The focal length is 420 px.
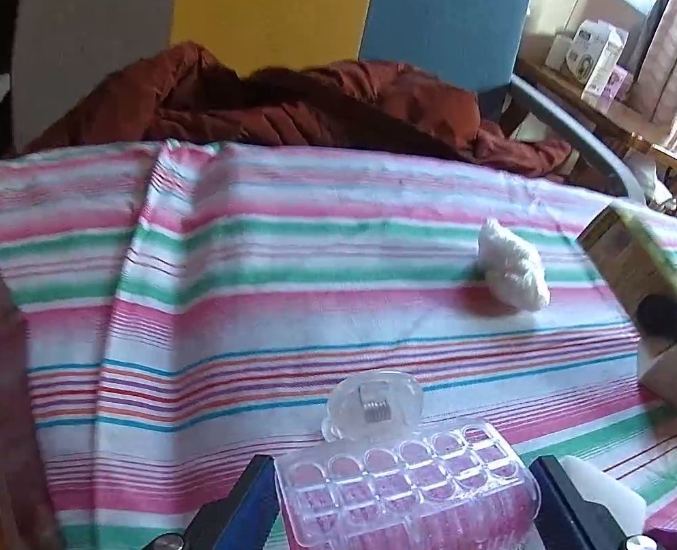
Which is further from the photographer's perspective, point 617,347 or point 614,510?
point 617,347

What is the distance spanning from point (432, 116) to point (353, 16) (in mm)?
428

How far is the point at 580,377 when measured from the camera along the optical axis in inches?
8.97

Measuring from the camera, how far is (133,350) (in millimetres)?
190

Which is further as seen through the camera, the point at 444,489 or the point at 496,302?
the point at 496,302

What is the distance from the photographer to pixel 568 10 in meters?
1.022

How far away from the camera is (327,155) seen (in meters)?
0.364

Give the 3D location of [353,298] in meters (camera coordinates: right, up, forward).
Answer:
(0.009, -0.013, 0.239)

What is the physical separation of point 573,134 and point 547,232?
0.510 m

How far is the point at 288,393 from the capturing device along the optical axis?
186 millimetres

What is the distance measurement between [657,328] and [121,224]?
0.311 m

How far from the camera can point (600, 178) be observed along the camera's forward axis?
0.642m

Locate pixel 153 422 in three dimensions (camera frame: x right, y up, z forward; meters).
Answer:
(-0.088, -0.063, 0.171)

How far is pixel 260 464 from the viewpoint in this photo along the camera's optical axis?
10.2cm

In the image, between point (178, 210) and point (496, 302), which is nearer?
point (496, 302)

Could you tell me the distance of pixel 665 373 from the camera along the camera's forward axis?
0.715ft

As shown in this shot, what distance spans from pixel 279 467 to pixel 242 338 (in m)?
0.110
